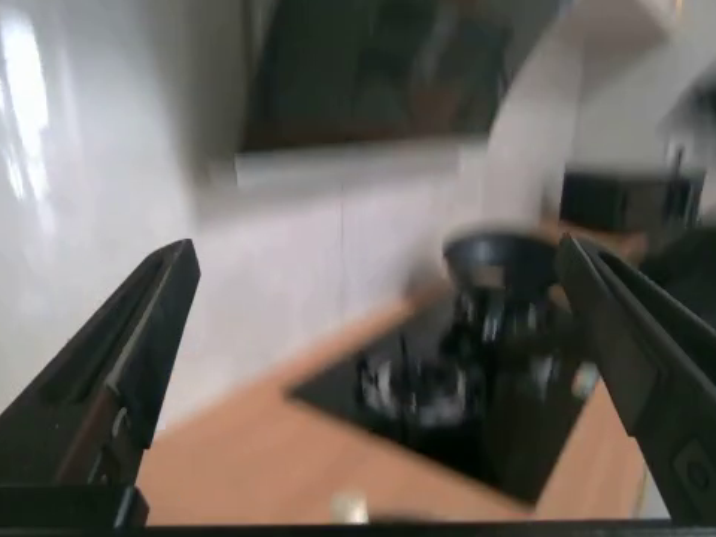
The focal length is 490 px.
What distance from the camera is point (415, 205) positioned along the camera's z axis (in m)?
1.102

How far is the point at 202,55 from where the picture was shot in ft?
2.213

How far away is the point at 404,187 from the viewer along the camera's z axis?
3.425 feet

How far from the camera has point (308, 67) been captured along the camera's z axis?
0.630 m

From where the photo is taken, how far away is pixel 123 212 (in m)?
0.661

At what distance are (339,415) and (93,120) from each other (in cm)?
56.3

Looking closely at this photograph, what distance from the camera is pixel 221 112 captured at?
2.400 ft

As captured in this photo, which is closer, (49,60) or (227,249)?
(49,60)

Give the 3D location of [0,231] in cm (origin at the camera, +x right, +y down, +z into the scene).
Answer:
(-41.2, -4.2, 54.3)

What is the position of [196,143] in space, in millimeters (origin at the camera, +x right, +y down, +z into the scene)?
(-240, -184, 712)

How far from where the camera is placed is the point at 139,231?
68.6cm

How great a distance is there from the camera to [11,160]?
1.765 feet

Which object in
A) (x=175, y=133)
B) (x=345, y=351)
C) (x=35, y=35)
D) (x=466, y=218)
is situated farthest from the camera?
(x=466, y=218)

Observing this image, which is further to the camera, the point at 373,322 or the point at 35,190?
the point at 373,322

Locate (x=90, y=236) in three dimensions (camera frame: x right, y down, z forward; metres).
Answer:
(-0.355, -0.042, 0.631)

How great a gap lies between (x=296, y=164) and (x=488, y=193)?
83.0 centimetres

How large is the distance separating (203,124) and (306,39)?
21.4 centimetres

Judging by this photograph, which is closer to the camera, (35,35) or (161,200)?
(35,35)

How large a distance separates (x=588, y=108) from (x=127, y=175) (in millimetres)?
1595

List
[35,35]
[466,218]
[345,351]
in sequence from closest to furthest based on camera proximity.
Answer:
[35,35], [345,351], [466,218]

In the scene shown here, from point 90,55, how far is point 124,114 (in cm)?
7.7

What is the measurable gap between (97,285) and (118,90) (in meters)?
0.261

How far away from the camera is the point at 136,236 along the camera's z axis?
68.4 cm
